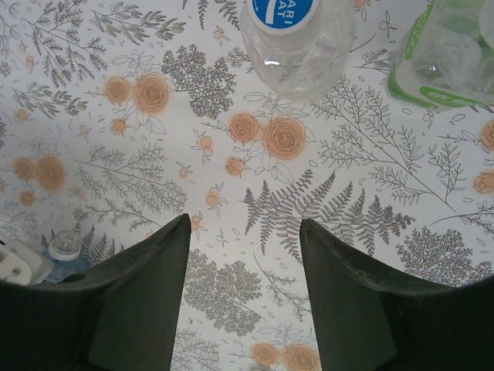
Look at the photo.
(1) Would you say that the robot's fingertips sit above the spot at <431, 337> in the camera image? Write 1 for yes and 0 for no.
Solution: 1
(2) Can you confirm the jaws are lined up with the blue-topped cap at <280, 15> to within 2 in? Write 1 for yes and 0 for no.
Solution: 0
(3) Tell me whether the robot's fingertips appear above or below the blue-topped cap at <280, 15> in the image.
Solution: below
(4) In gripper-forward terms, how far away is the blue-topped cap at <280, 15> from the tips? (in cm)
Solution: 4.6 cm
